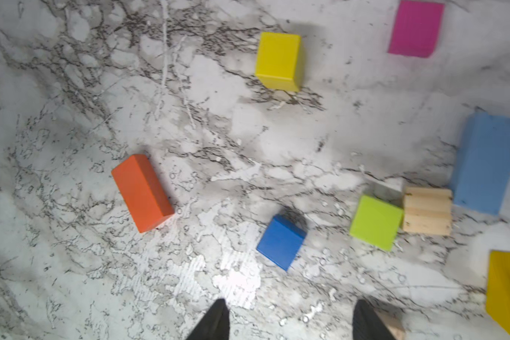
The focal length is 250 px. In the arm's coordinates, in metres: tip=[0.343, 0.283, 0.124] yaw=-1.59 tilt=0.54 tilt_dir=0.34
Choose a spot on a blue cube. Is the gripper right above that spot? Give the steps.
Blue cube: pixel (280, 241)
Going straight down, the gripper lands at: (317, 244)
Offset right in the image ≈ -0.026 m
Offset up in the image ≈ 0.003 m
Image right, in the arm's axes = (cos(yaw), sin(yaw)) = (cos(-1.59), sin(-1.59)) = (-0.019, -1.000)
Image up, in the arm's axes = (-sin(yaw), cos(yaw)) = (1.000, -0.019)
Move = offset right × image right + offset up × image up = -0.026 × (-0.019, -1.000) + 0.003 × (1.000, -0.019) = (0.003, 0.026) m
Target = tip + move = (0.343, 0.283) + (0.003, 0.026) = (0.346, 0.309) m
Distance to move = √(0.003² + 0.026²) = 0.026 m
Lined up (within 0.02 m)? 0.026 ≥ 0.02, so no
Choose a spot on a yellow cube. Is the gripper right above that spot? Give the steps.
Yellow cube: pixel (278, 60)
Going straight down, the gripper lands at: (317, 244)
Offset right in the image ≈ -0.022 m
Offset up in the image ≈ 0.127 m
Image right, in the arm's axes = (cos(yaw), sin(yaw)) = (cos(-1.59), sin(-1.59)) = (-0.019, -1.000)
Image up, in the arm's axes = (-sin(yaw), cos(yaw)) = (1.000, -0.019)
Move = offset right × image right + offset up × image up = -0.022 × (-0.019, -1.000) + 0.127 × (1.000, -0.019) = (0.127, 0.020) m
Target = tip + move = (0.343, 0.283) + (0.127, 0.020) = (0.470, 0.303) m
Distance to move = √(0.127² + 0.020²) = 0.129 m
Lined up (within 0.02 m)? 0.129 ≥ 0.02, so no
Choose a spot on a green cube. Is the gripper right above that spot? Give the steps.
Green cube: pixel (376, 222)
Going straight down, the gripper lands at: (317, 244)
Offset right in the image ≈ 0.045 m
Offset up in the image ≈ 0.020 m
Image right, in the arm's axes = (cos(yaw), sin(yaw)) = (cos(-1.59), sin(-1.59)) = (-0.019, -1.000)
Image up, in the arm's axes = (-sin(yaw), cos(yaw)) = (1.000, -0.019)
Move = offset right × image right + offset up × image up = 0.045 × (-0.019, -1.000) + 0.020 × (1.000, -0.019) = (0.019, -0.045) m
Target = tip + move = (0.343, 0.283) + (0.019, -0.045) = (0.362, 0.238) m
Distance to move = √(0.019² + (-0.045)²) = 0.049 m
Lined up (within 0.02 m)? 0.049 ≥ 0.02, so no
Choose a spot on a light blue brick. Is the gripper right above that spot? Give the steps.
Light blue brick: pixel (486, 164)
Going straight down, the gripper lands at: (317, 244)
Offset right in the image ≈ 0.114 m
Offset up in the image ≈ 0.057 m
Image right, in the arm's axes = (cos(yaw), sin(yaw)) = (cos(-1.59), sin(-1.59)) = (-0.019, -1.000)
Image up, in the arm's axes = (-sin(yaw), cos(yaw)) = (1.000, -0.019)
Move = offset right × image right + offset up × image up = 0.114 × (-0.019, -1.000) + 0.057 × (1.000, -0.019) = (0.055, -0.115) m
Target = tip + move = (0.343, 0.283) + (0.055, -0.115) = (0.398, 0.168) m
Distance to move = √(0.055² + (-0.115)²) = 0.127 m
Lined up (within 0.02 m)? 0.127 ≥ 0.02, so no
